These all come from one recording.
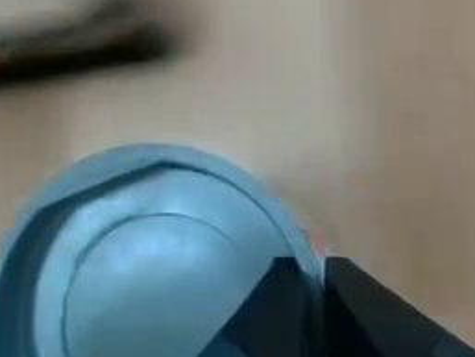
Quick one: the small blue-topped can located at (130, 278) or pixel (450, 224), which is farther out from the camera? Pixel (450, 224).
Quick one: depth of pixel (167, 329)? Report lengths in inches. 4.4 inches.
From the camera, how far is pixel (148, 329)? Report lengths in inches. 4.5 inches.
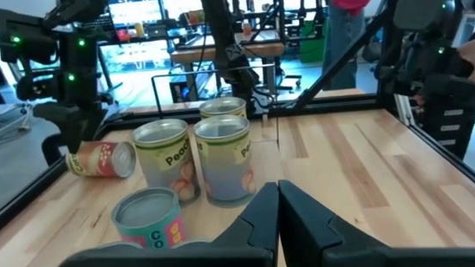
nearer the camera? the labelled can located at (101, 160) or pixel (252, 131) The labelled can located at (101, 160).
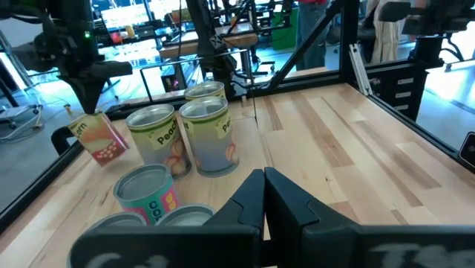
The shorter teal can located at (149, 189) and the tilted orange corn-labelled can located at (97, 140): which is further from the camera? The tilted orange corn-labelled can.
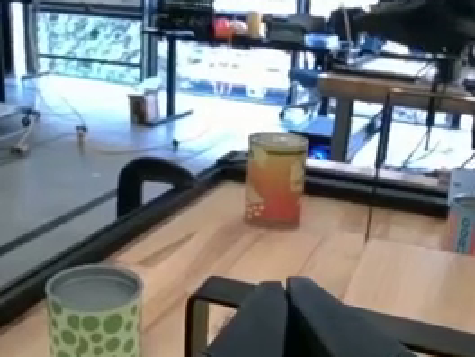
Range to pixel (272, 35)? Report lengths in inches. 153.8 inches.
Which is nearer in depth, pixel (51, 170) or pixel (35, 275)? Pixel (35, 275).
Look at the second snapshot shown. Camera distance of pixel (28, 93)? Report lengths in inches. 19.1 inches.
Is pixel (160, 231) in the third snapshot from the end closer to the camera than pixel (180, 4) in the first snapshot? No.
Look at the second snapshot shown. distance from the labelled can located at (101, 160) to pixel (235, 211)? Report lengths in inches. 11.6 inches.
